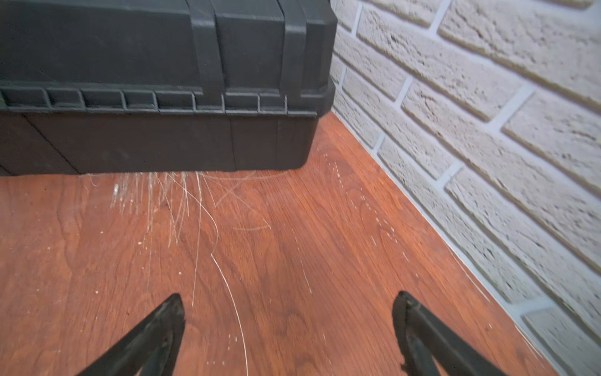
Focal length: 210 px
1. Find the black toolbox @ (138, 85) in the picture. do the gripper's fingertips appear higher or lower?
lower
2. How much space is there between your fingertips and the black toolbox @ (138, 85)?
20.0 cm
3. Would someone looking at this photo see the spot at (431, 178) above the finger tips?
yes
